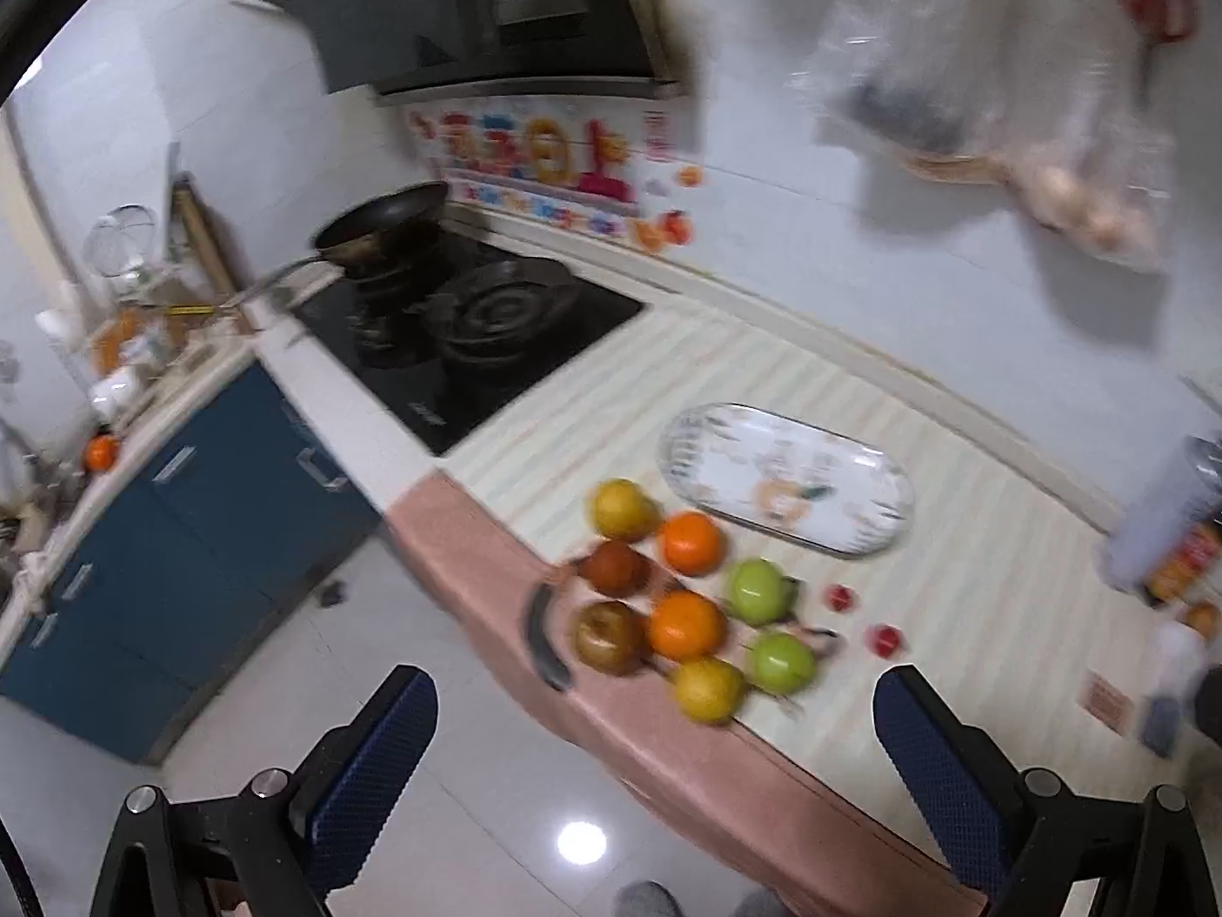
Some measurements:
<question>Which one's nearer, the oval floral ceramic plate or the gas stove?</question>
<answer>Of the two, the oval floral ceramic plate and the gas stove, the one nearest the camera is the oval floral ceramic plate.</answer>
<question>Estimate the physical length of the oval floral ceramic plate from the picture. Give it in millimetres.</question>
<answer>Taking its longest dimension, the oval floral ceramic plate measures about 278 mm.</answer>
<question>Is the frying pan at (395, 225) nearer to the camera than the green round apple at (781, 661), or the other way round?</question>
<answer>For the green round apple at (781, 661) versus the frying pan at (395, 225), closer to the camera is the green round apple.</answer>
